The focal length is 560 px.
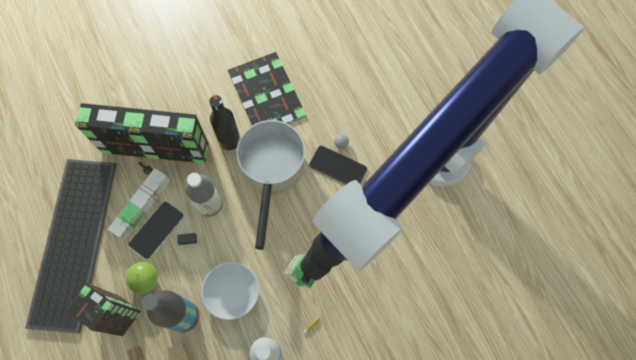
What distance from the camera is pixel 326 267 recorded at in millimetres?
1059

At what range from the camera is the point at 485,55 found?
3.256 ft

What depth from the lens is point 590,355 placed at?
1335 mm

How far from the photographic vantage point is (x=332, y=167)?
1474 millimetres

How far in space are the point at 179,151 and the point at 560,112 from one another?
3.386ft

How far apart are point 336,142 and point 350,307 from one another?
425 mm

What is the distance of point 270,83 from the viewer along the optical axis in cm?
154.9

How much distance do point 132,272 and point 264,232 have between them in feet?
1.077

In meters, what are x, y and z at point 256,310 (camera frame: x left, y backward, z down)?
(0.149, -1.361, 0.318)

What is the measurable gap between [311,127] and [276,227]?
0.959 ft

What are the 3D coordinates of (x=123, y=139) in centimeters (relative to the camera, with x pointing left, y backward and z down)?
(47.7, -137.2, -10.0)

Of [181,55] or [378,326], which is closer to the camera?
[378,326]

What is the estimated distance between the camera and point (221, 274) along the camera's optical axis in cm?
137.6

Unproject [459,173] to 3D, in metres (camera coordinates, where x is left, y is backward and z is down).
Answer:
(-0.365, -1.444, -0.016)

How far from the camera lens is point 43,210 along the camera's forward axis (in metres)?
1.437

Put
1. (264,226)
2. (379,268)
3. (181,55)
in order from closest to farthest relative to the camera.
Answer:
(264,226), (379,268), (181,55)

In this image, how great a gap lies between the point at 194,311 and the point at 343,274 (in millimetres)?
368

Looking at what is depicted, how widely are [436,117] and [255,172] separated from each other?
0.634 meters

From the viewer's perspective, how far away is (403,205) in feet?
3.121

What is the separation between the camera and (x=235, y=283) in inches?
54.25

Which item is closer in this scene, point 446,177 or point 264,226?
point 264,226

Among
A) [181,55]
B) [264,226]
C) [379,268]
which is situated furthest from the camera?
[181,55]
